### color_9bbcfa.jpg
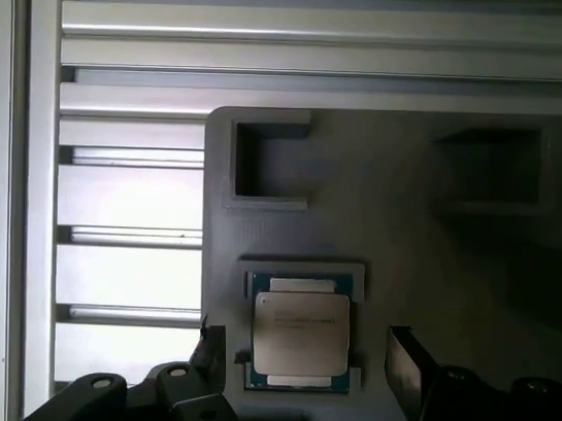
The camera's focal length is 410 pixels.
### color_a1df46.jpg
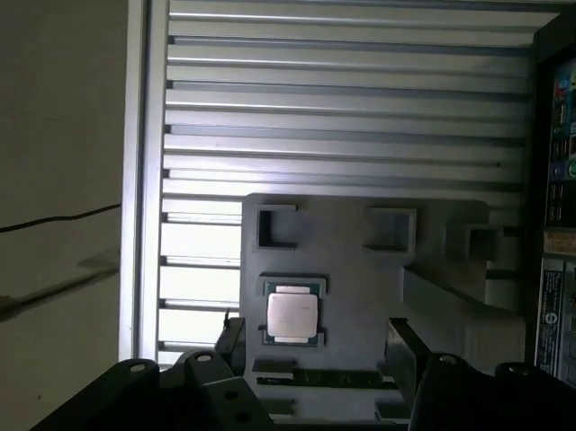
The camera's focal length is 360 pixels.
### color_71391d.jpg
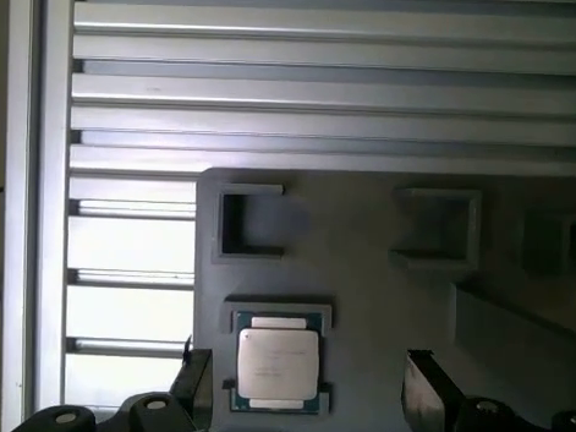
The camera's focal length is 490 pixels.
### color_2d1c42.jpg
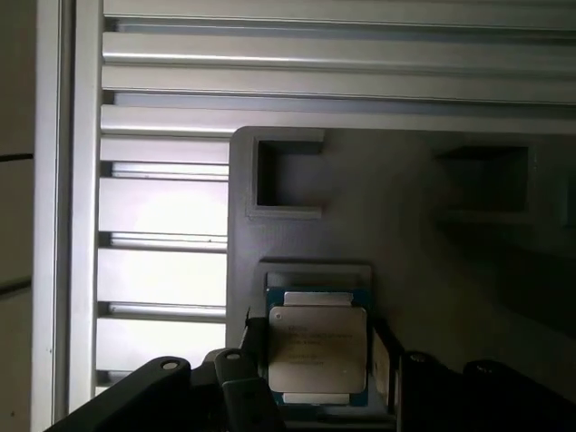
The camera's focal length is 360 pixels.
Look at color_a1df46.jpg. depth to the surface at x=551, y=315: 29.7 cm
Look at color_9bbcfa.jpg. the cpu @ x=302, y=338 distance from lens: 17.9 cm
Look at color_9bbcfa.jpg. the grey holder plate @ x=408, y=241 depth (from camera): 19.2 cm
